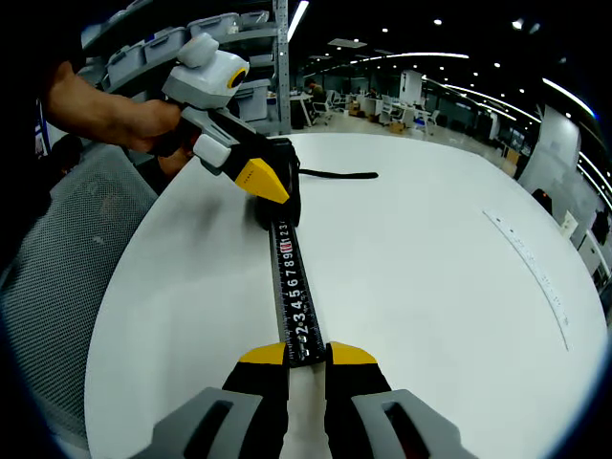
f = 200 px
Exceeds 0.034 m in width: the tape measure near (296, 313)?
no
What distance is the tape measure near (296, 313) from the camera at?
around 12.8 cm
